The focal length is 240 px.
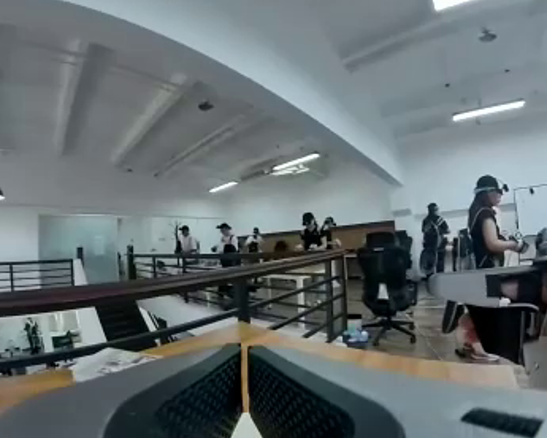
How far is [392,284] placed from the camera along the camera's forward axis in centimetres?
219.6

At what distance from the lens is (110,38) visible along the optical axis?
859mm

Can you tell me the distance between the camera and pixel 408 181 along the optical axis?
491.8cm

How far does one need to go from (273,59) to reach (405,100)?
346.1 cm

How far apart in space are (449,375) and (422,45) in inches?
142.31

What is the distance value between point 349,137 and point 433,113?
296.4cm

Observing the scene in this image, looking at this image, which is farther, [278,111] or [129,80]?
[129,80]

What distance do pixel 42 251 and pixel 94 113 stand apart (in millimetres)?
3282

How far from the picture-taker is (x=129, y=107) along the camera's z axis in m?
3.648

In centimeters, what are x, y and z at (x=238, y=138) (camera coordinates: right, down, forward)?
(-75.1, -177.9, 511.5)

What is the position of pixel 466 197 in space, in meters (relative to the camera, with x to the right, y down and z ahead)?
(3.892, -0.457, 4.182)

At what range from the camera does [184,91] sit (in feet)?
10.992

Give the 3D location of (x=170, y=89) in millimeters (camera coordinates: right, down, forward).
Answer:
(-1588, -2074, 3335)

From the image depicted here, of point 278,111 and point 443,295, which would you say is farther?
point 278,111

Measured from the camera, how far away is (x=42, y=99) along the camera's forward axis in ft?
8.870

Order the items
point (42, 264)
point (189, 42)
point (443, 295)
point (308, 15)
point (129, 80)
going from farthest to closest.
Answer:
point (42, 264) > point (129, 80) > point (308, 15) > point (189, 42) > point (443, 295)

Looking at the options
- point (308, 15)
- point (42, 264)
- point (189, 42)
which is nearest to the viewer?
point (189, 42)

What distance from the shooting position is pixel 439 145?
450.3cm

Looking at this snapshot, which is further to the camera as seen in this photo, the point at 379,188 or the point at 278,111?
the point at 379,188

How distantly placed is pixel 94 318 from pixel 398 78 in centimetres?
623.9

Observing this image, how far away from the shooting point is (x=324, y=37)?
260.5cm

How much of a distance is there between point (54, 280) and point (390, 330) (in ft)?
21.390

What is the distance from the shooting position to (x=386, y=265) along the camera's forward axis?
7.228 feet
